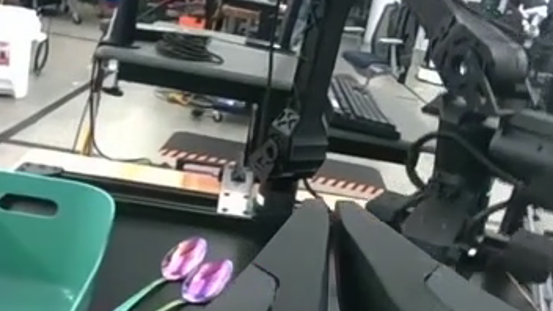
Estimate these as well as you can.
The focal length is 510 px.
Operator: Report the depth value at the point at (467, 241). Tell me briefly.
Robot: About 0.470 meters from the camera.
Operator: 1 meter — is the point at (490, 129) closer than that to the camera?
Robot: Yes.
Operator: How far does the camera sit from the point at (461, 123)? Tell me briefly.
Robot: 0.463 meters from the camera.
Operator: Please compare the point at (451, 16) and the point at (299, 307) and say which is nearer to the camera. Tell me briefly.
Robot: That would be the point at (299, 307).
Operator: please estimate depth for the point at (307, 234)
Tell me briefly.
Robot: Looks like 0.086 meters.
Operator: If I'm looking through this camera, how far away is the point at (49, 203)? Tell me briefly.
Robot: That's 0.517 meters.
